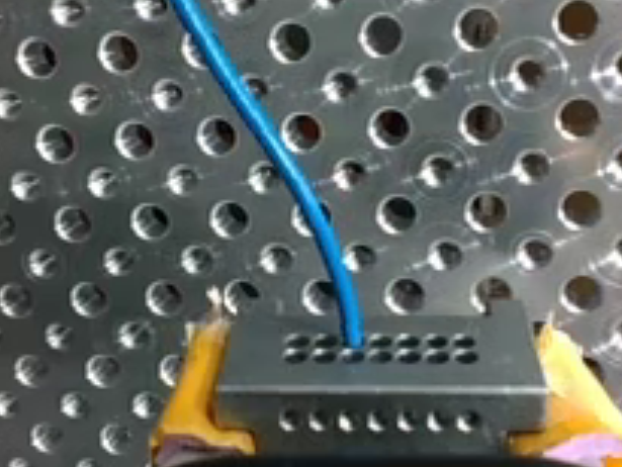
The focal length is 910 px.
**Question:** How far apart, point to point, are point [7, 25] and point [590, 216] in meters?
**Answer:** Approx. 0.138 meters.

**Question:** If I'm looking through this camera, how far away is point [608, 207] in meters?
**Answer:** Approx. 0.193 meters.

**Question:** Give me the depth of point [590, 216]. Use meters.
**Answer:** Approx. 0.197 meters.

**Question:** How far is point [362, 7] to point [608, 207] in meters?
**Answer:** Approx. 0.068 meters.

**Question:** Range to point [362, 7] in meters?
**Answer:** Approx. 0.191 meters.

